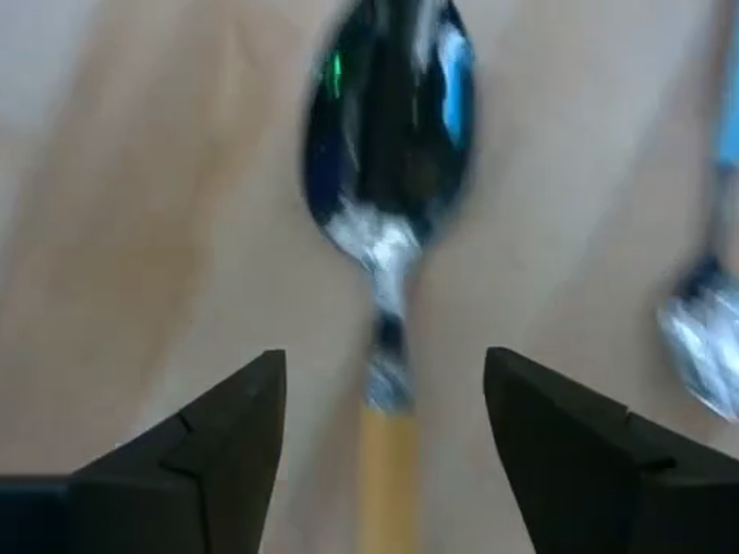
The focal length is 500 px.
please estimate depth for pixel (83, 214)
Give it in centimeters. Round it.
That's 11 cm.

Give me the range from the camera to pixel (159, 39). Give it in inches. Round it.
About 4 in.

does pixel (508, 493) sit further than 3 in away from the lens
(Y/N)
Y

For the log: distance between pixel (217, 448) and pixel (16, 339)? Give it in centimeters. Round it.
That's roughly 8 cm.

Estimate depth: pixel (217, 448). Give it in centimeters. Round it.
Estimated at 6 cm.

